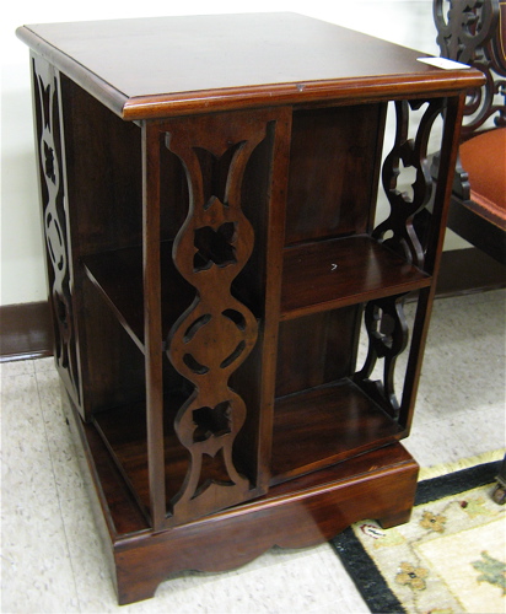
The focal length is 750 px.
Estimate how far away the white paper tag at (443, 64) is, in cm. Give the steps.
Edge pixels: (419, 57), (467, 69)
Actual size ≈ 6.9 cm
Size in pixels = √((467 − 419)² + (69 − 57)²) = 49 px
Depth = focal length × actual size ÷ size in pixels = 750 × 6.9 ÷ 49 = 105.6 cm
